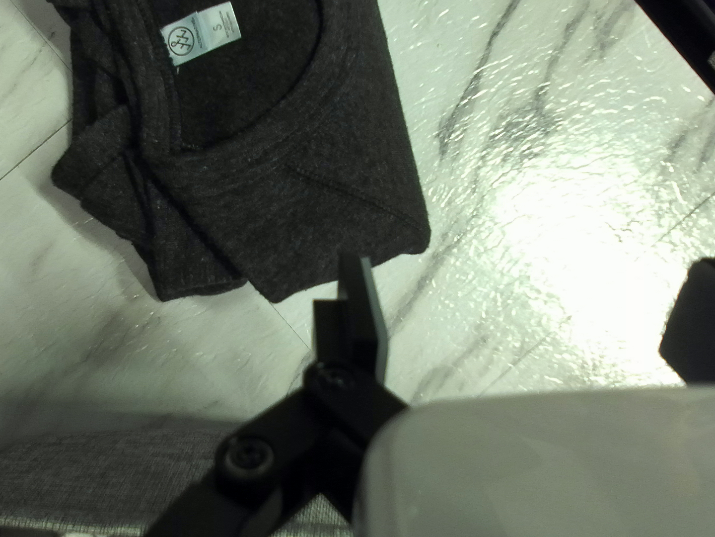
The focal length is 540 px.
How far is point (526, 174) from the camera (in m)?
0.35
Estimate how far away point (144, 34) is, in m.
0.28
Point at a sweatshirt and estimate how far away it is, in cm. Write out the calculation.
Location: (352, 189)
Edges: (65, 151), (411, 151)
Size in the image = 411 − 65 = 346 px
True size ≈ 18.9 cm
Distance from the camera = focal length × true size / size in the image = 540 × 18.9 / 346 = 29.5 cm
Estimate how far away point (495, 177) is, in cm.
35.3
